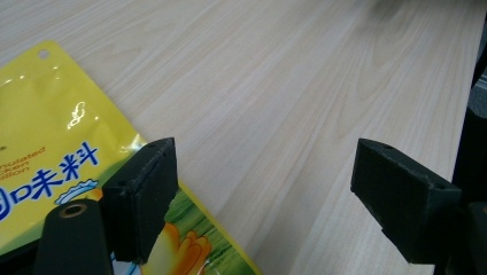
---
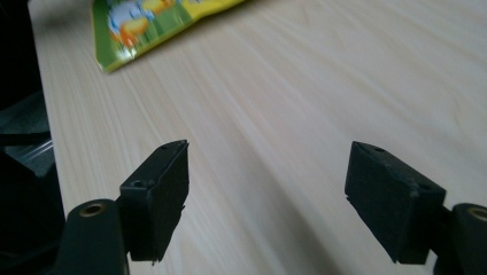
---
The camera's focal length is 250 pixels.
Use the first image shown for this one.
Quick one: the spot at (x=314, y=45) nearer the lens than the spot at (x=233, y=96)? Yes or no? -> No
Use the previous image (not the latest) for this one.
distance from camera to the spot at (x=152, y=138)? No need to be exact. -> I'd estimate 159 mm.
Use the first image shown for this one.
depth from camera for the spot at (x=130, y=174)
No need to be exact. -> I'd say 70 mm.
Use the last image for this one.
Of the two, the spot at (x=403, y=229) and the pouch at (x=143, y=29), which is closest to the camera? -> Going with the spot at (x=403, y=229).
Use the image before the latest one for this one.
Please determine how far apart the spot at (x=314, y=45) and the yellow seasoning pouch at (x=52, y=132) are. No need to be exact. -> The distance is about 199 mm.
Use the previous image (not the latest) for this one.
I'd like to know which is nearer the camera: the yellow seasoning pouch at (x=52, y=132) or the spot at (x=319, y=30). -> That would be the yellow seasoning pouch at (x=52, y=132).
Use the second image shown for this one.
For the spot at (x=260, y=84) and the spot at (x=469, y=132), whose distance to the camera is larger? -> The spot at (x=260, y=84) is further.
